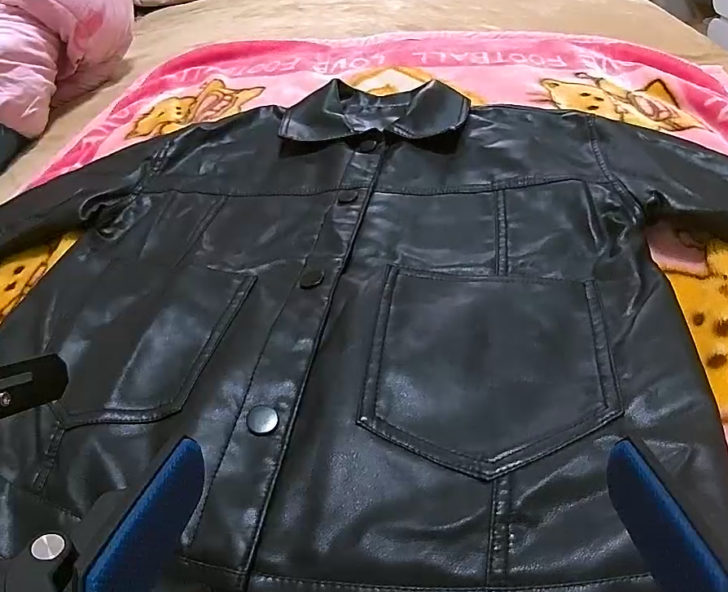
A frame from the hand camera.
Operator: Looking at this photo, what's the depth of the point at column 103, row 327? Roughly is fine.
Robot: 12 in
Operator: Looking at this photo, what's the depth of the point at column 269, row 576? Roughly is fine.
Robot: 7 in
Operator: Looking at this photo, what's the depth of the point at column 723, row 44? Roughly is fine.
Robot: 63 in
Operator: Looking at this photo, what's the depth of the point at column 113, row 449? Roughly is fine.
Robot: 9 in
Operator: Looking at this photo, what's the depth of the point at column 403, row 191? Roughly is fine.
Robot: 16 in
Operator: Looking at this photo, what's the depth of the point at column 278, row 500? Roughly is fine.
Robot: 8 in
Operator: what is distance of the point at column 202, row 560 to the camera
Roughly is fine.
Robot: 7 in
